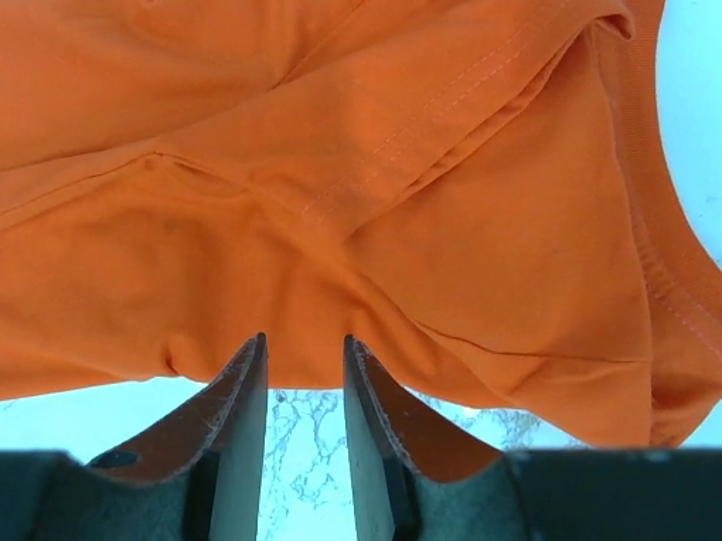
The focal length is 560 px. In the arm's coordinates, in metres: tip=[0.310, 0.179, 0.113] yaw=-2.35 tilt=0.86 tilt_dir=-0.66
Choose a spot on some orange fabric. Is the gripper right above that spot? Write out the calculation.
Orange fabric: at (309, 139)
Where the gripper would land: (333, 319)
Gap right in the picture: about -0.009 m
Gap up in the picture: about 0.075 m
Picture right, in the arm's axes = (cos(yaw), sin(yaw)) = (cos(-2.35), sin(-2.35)) = (-0.703, -0.711)
Picture up, in the arm's axes = (-sin(yaw), cos(yaw)) = (0.711, -0.703)
Move = gap right * picture right + gap up * picture up = -0.009 * (-0.703, -0.711) + 0.075 * (0.711, -0.703) = (0.060, -0.046) m
Target = tip + move = (0.310, 0.179) + (0.060, -0.046) = (0.370, 0.133) m
Distance to move = sqrt(0.060^2 + (-0.046)^2) = 0.076 m
Lined up (within 0.02 m)? 0.076 >= 0.02, so no
